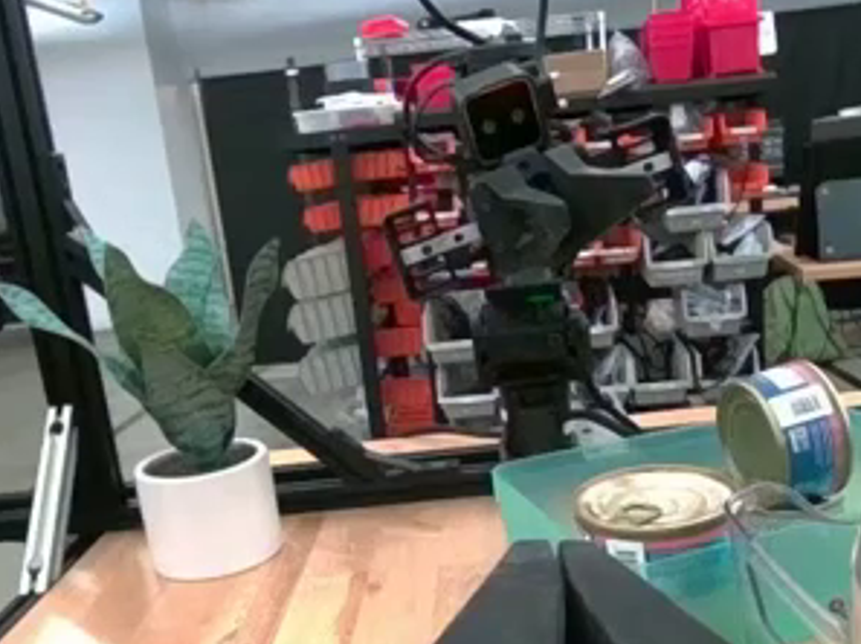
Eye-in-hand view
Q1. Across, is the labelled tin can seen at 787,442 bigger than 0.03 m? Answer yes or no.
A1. yes

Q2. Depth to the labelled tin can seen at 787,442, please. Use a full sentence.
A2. The picture puts the labelled tin can seen at 787,442 at a depth of 0.495 m.

